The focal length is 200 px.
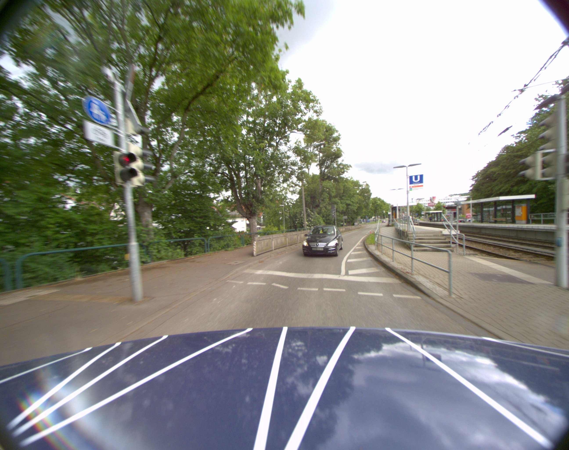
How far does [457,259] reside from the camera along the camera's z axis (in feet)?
25.9

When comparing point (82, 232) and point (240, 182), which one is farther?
point (240, 182)

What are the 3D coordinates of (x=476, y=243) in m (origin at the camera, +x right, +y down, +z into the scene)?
(13.36, 1.11, 14.01)

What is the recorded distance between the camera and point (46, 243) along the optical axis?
5.87m

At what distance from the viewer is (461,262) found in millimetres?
7494

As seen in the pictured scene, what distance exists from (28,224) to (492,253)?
60.2 feet

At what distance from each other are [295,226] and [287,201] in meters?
3.73

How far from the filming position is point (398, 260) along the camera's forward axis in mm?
8385

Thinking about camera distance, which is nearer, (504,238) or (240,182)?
(240,182)

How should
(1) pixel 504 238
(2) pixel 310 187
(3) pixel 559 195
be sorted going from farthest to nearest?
(2) pixel 310 187 > (1) pixel 504 238 > (3) pixel 559 195

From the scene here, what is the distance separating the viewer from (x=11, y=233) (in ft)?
18.2

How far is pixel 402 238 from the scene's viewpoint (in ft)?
42.9

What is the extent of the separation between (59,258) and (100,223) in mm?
2091

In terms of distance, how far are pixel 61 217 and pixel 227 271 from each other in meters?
5.47

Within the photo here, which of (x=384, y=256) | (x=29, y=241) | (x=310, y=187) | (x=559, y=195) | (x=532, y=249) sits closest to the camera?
(x=559, y=195)

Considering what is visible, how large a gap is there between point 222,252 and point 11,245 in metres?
7.13

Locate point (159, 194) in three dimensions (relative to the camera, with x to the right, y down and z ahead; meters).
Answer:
(-4.93, -1.26, 7.78)

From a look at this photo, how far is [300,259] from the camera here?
9535mm

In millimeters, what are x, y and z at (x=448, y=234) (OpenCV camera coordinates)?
(8773, 414, 10788)

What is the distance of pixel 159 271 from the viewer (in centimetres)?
699

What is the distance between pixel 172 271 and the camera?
23.3 ft

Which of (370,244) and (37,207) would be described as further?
(370,244)

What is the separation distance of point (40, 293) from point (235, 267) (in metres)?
4.95
